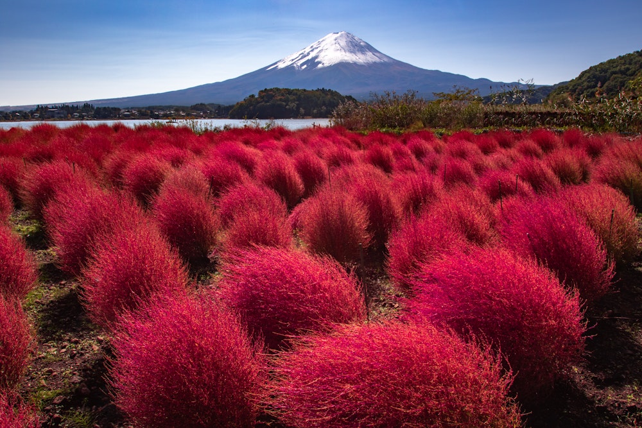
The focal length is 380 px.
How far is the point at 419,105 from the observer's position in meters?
15.5

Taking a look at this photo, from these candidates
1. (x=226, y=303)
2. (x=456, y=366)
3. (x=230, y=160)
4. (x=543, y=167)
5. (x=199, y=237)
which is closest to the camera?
(x=456, y=366)

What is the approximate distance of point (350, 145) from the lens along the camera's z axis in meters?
8.98

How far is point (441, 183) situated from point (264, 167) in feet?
8.62

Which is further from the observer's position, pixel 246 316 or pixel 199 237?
pixel 199 237

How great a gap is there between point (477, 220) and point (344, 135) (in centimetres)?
816

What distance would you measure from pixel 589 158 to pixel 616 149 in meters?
0.48

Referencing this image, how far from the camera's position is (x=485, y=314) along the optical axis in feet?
5.90

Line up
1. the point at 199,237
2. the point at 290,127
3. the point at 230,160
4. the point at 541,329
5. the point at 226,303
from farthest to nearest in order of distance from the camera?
1. the point at 290,127
2. the point at 230,160
3. the point at 199,237
4. the point at 226,303
5. the point at 541,329

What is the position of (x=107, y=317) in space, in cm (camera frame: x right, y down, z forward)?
(-129, 63, 228)

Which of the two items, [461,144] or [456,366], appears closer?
[456,366]

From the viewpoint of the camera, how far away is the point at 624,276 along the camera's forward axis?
3002mm

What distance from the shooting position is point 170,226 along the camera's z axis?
365cm

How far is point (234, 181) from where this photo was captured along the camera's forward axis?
5.38m

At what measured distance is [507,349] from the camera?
1.79 metres

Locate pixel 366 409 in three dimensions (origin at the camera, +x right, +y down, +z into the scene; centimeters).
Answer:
(15, 64, 123)

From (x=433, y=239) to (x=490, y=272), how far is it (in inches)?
35.0

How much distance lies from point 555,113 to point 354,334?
12.9m

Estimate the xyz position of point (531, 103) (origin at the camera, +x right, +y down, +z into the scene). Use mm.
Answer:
(8749, -4595, 15672)

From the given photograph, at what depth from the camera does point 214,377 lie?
147 centimetres

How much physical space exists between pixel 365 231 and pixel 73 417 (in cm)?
273

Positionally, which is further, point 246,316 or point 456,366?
point 246,316

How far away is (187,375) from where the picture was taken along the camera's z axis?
1.45m
